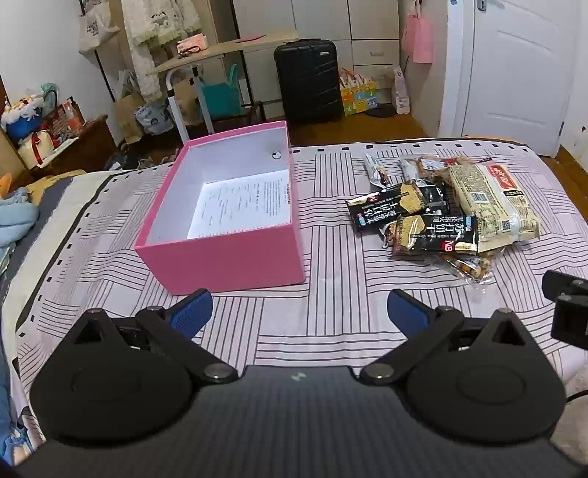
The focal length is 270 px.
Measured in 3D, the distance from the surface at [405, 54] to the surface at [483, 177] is 156.5 cm.
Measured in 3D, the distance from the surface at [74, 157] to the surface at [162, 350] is 130.7 cm.
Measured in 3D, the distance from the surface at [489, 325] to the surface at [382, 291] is 26.8 cm.
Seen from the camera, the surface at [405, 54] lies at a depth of 144.0 cm.
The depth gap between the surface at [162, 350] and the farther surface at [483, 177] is 28.9 cm.
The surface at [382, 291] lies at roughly 33.2 cm from the camera.
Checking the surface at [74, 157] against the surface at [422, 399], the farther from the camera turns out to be the surface at [74, 157].
